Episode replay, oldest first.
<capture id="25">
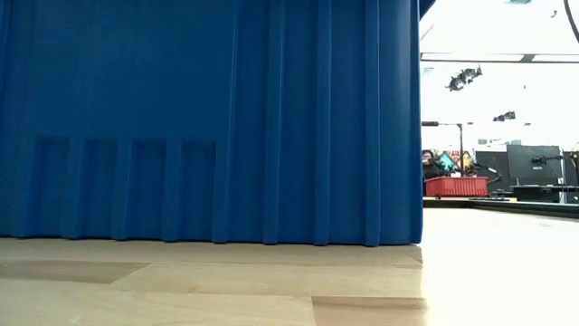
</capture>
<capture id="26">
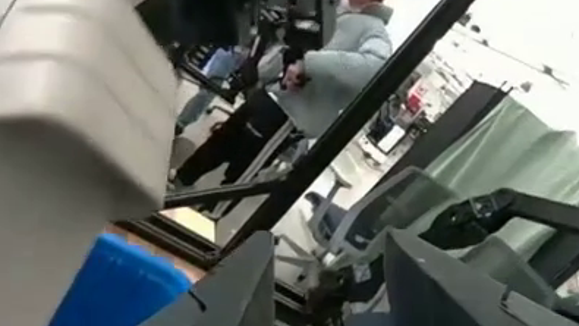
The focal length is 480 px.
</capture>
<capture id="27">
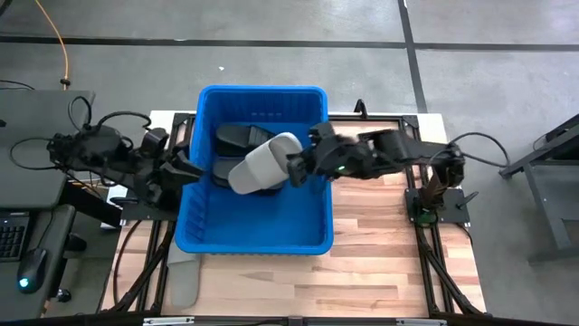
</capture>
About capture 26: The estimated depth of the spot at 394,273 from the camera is 0.10 m.
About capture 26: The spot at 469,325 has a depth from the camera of 0.07 m.
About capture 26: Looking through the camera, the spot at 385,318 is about 2.10 m away.
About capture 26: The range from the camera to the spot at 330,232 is 3.04 m.
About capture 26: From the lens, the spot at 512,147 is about 3.15 m away.
